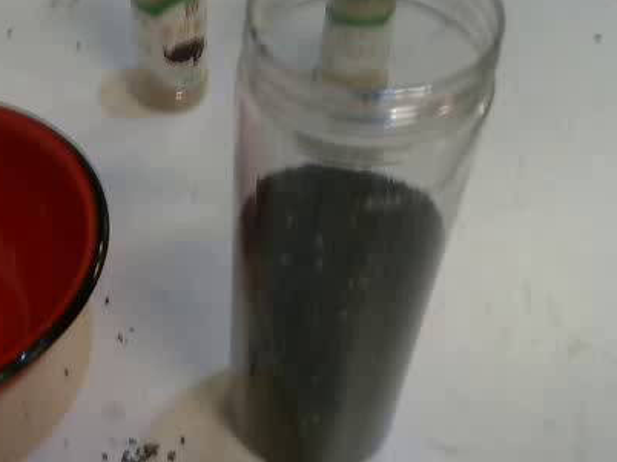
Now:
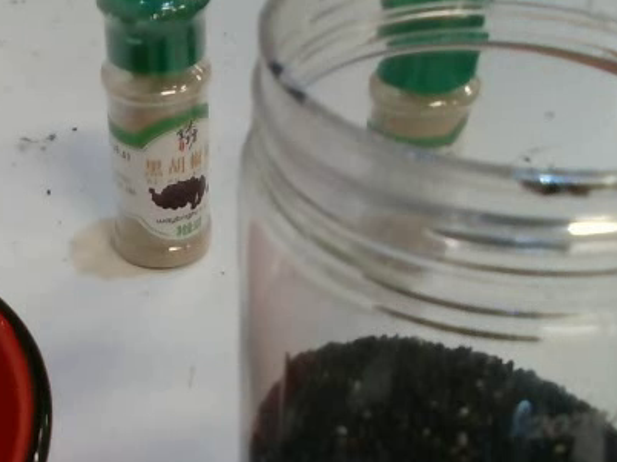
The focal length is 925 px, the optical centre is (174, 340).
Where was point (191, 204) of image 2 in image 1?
[193, 59]
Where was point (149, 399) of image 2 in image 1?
[165, 210]
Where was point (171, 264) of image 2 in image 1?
[177, 107]
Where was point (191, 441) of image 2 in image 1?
[195, 238]
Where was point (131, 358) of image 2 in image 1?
[150, 180]
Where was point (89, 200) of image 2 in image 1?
[111, 53]
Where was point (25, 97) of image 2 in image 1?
out of view
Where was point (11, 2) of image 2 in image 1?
out of view
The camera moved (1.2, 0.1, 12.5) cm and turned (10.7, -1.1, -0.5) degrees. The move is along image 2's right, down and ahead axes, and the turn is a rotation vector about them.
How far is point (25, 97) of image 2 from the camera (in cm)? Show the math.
In image 1: out of view, so can't triangulate
Depth by eye ≈ 45.3 cm
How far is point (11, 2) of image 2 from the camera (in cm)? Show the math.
In image 1: out of view, so can't triangulate
Depth by eye ≈ 53.0 cm
